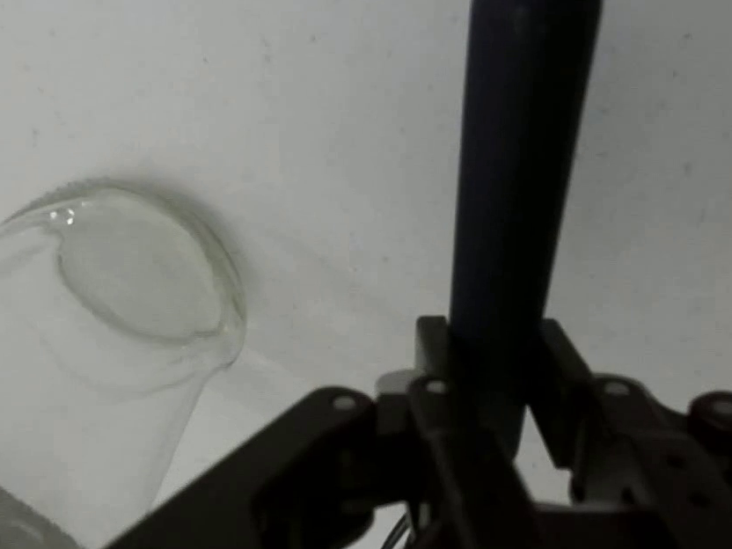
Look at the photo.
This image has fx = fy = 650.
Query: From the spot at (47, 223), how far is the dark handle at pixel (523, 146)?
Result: approx. 0.186 metres
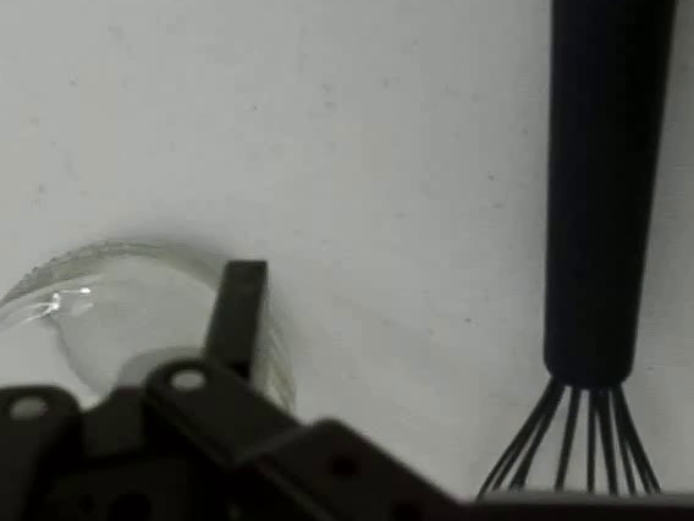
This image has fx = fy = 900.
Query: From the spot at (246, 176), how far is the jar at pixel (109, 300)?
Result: approx. 0.062 metres
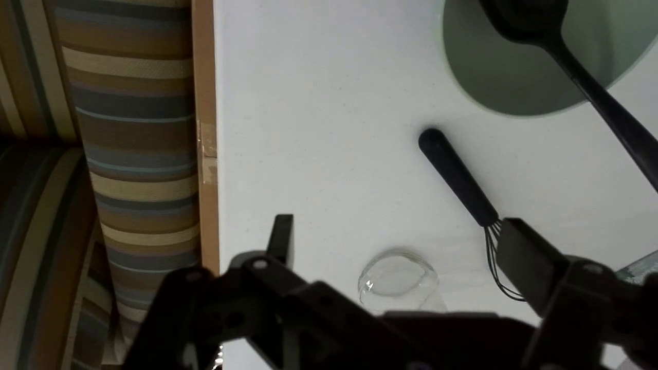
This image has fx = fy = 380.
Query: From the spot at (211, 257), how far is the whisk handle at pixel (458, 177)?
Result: approx. 0.295 metres
